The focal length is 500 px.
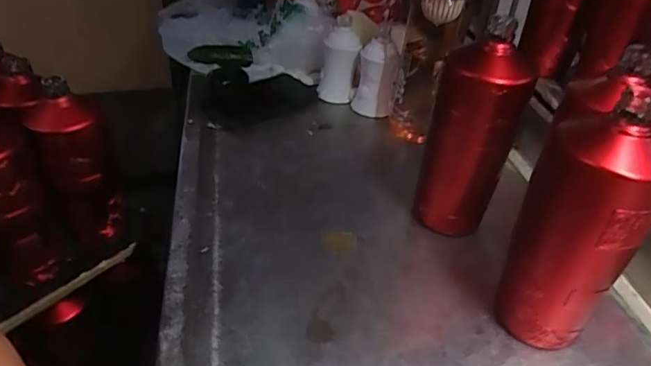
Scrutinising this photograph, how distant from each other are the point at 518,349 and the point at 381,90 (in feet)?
1.527

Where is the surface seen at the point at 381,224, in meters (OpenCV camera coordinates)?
(0.062, 0.046, 0.552)

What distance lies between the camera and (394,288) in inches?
18.24

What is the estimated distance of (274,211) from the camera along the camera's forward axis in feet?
1.839

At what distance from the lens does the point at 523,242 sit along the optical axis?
0.428m

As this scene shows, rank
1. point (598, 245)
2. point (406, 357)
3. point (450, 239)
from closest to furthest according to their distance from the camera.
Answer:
point (598, 245)
point (406, 357)
point (450, 239)

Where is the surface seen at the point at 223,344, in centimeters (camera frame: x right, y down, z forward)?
(-8.2, 13.0, 40.1)

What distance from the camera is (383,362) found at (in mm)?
397

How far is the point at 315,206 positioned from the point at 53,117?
30.5 cm

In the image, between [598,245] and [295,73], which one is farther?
[295,73]

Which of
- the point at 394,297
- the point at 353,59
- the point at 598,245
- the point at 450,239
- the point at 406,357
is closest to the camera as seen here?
the point at 598,245

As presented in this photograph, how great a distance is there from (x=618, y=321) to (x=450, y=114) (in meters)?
0.249

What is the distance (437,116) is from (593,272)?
207 mm

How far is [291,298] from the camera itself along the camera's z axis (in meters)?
0.449

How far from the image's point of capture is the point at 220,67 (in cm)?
85.1

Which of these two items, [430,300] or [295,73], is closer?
[430,300]

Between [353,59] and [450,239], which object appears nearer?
[450,239]

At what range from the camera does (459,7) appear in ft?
2.189

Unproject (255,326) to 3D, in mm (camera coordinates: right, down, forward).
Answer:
(-59, 121, 419)

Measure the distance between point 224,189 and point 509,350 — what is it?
0.348 metres

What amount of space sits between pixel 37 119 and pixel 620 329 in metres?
0.630

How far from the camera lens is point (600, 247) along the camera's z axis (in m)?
0.349

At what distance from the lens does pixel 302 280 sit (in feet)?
1.561
